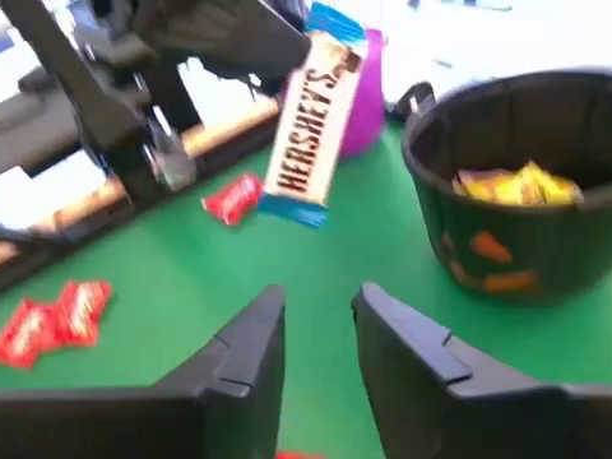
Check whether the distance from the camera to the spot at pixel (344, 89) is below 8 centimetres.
no
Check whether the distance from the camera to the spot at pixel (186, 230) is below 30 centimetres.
no
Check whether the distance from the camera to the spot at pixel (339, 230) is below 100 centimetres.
yes
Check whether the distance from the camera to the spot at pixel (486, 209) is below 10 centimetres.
no
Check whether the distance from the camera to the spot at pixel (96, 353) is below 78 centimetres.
yes
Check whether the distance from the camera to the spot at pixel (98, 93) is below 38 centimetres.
no
